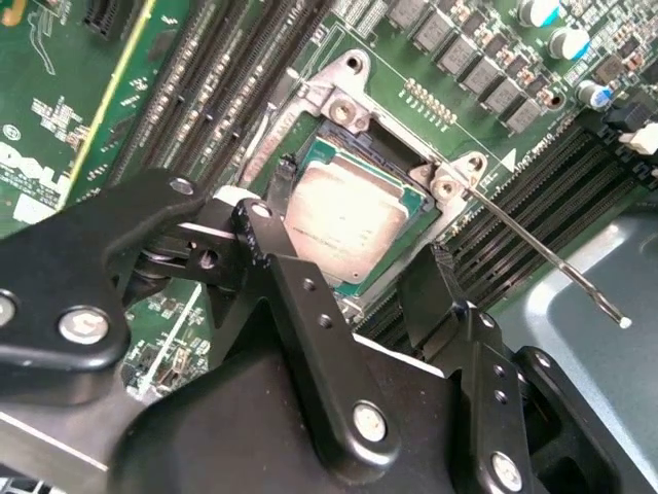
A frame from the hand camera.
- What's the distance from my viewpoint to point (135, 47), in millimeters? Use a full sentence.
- The z-distance from the camera to point (135, 47) is 97 mm.
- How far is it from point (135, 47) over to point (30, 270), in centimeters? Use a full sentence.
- The distance of point (135, 47) from point (30, 270) is about 6.3 cm.
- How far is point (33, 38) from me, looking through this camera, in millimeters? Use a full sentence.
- Measured from the camera, point (33, 38) is 125 mm away.
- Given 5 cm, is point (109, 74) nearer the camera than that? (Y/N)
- N
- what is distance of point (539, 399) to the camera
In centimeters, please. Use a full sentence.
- The depth of point (539, 399) is 10.4 cm.
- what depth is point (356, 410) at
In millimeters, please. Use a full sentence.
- Relative to the camera, point (356, 410) sits at a depth of 62 mm.
